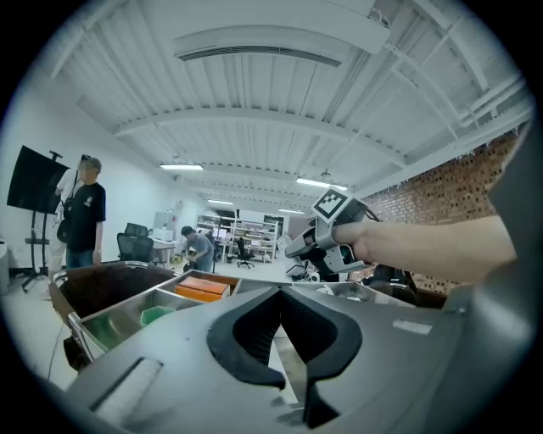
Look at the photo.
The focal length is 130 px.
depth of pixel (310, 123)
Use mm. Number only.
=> 1479
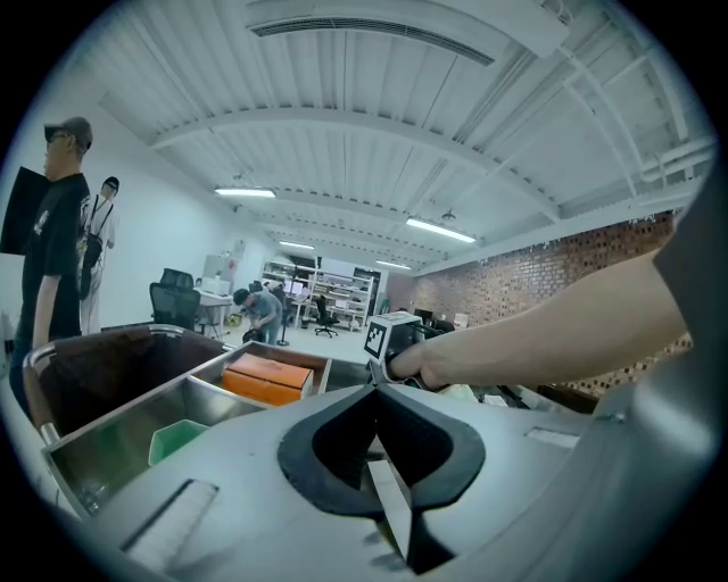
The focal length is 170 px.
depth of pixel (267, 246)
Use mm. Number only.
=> 4674
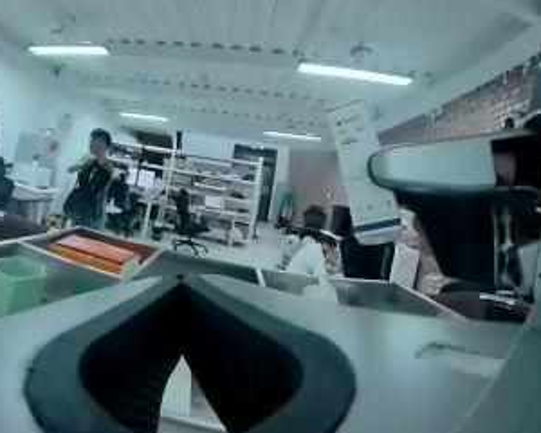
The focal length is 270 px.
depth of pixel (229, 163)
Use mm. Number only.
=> 4485
